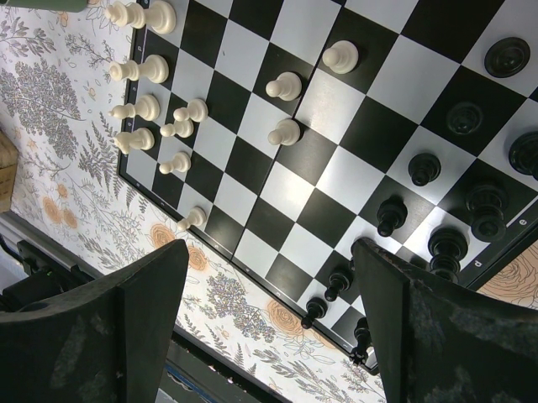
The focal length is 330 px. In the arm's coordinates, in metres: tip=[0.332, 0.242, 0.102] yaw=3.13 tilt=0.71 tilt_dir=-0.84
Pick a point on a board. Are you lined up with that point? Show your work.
Board: pixel (288, 209)
Where the gripper would land if lowered vertically: (328, 198)
Gap right in the picture ≈ -0.029 m
Gap up in the picture ≈ -0.013 m
Picture right, in the arm's axes = (cos(yaw), sin(yaw)) = (cos(3.13), sin(3.13)) = (-1.000, 0.012)
Picture up, in the arm's axes = (-sin(yaw), cos(yaw)) = (-0.012, -1.000)
Move = gap right × picture right + gap up × picture up = -0.029 × (-1.000, 0.012) + (-0.013) × (-0.012, -1.000) = (0.029, 0.013) m
Goal = tip + move = (0.332, 0.242) + (0.029, 0.013) = (0.361, 0.255) m
Length of the move = √(0.029² + 0.013²) = 0.032 m
Lined up (within 0.02 m)? 0.032 ≥ 0.02, so no
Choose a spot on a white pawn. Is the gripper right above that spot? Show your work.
White pawn: pixel (340, 58)
Where the gripper would land if lowered vertically: (328, 198)
Gap right in the picture ≈ 0.010 m
Gap up in the picture ≈ 0.080 m
Picture right, in the arm's axes = (cos(yaw), sin(yaw)) = (cos(3.13), sin(3.13)) = (-1.000, 0.012)
Picture up, in the arm's axes = (-sin(yaw), cos(yaw)) = (-0.012, -1.000)
Move = gap right × picture right + gap up × picture up = 0.010 × (-1.000, 0.012) + 0.080 × (-0.012, -1.000) = (-0.011, -0.080) m
Goal = tip + move = (0.332, 0.242) + (-0.011, -0.080) = (0.321, 0.162) m
Length of the move = √((-0.011)² + (-0.080)²) = 0.081 m
Lined up (within 0.02 m)? 0.081 ≥ 0.02, so no
